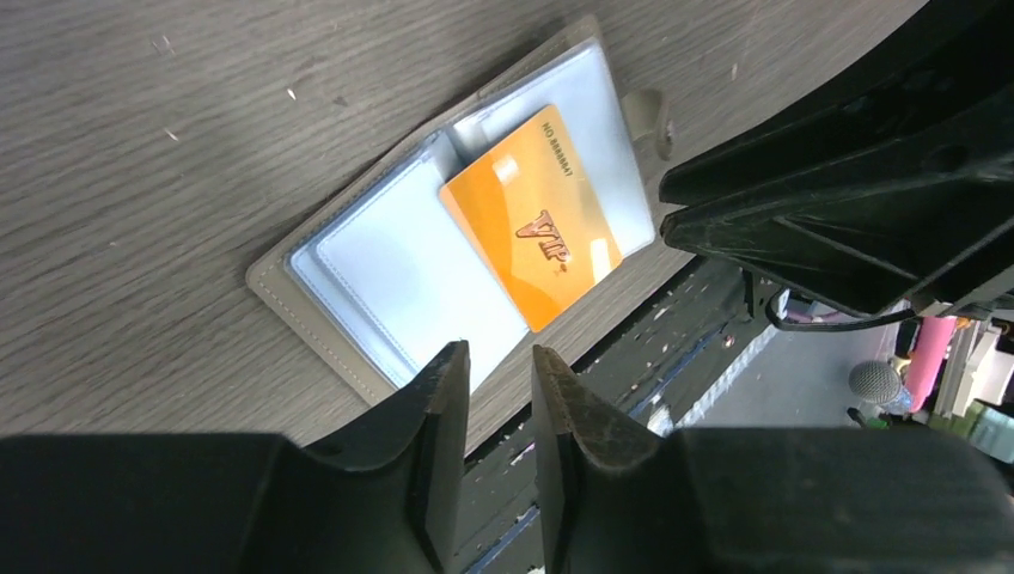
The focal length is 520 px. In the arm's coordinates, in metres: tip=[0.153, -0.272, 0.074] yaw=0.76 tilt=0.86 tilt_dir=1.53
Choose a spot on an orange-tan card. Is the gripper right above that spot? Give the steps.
Orange-tan card: at (519, 200)
Spot straight below the gripper: (406, 304)
Error right in the image ≈ 0.045 m
Error up in the image ≈ 0.034 m
Image right, in the arm's axes = (cos(yaw), sin(yaw)) = (cos(0.76), sin(0.76)) = (0.725, 0.689)
Image up, in the arm's axes = (-sin(yaw), cos(yaw)) = (-0.689, 0.725)
Move = error right × image right + error up × image up = 0.045 × (0.725, 0.689) + 0.034 × (-0.689, 0.725) = (0.009, 0.056) m
Target = tip + move = (0.153, -0.272) + (0.009, 0.056) = (0.162, -0.216) m
Length of the move = √(0.009² + 0.056²) = 0.057 m
Lined up (within 0.02 m)? 0.057 ≥ 0.02, so no
